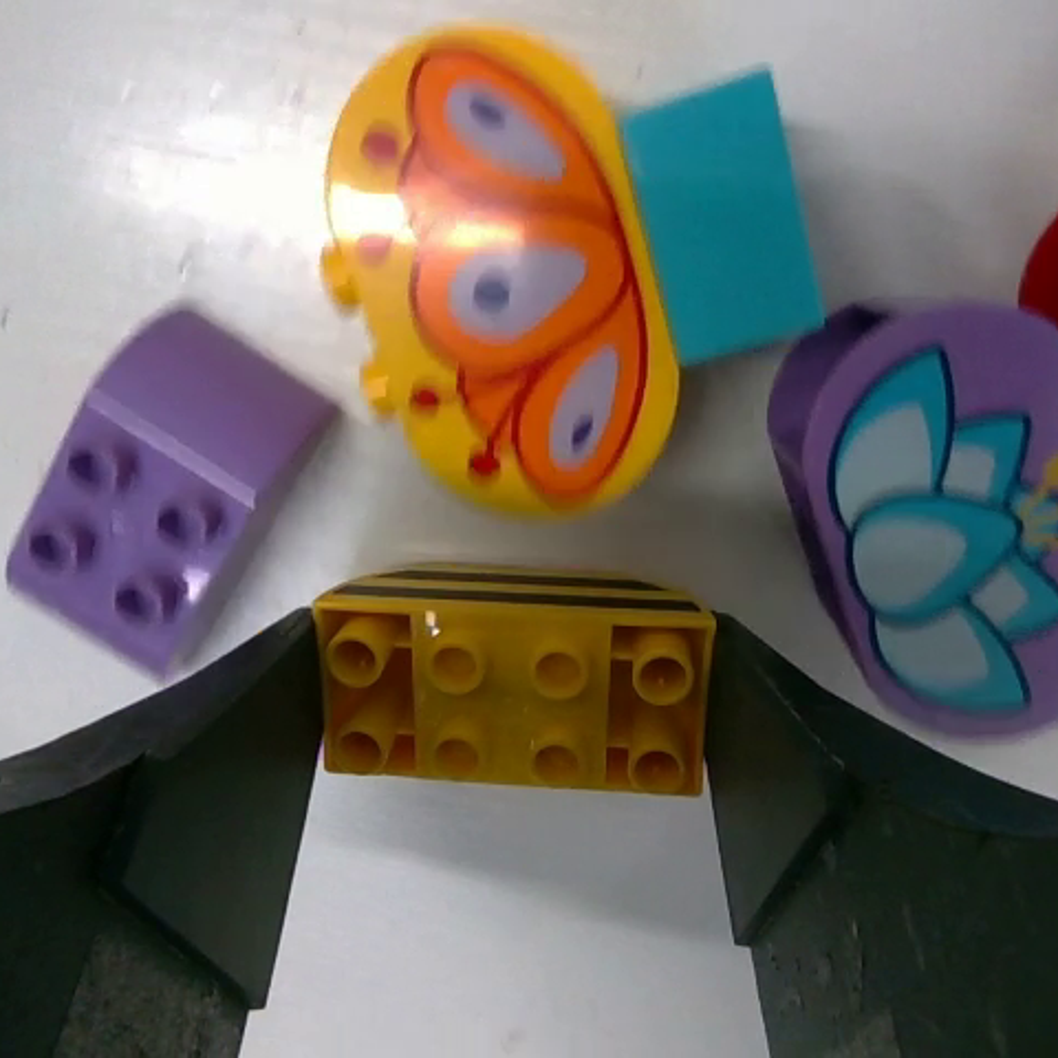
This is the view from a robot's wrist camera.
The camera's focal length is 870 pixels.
> Okay, and how long is the teal block?
3.1 cm
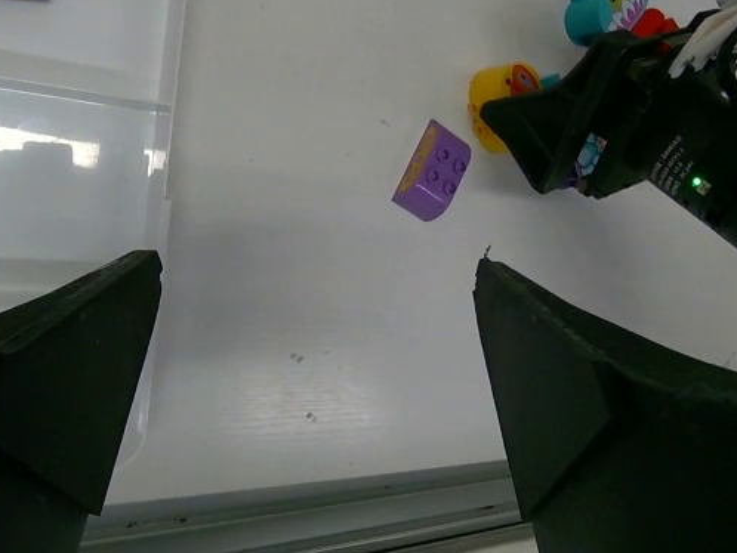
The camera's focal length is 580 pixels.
> Okay, and how long is the purple brick seen at (437, 167)?
5.8 cm
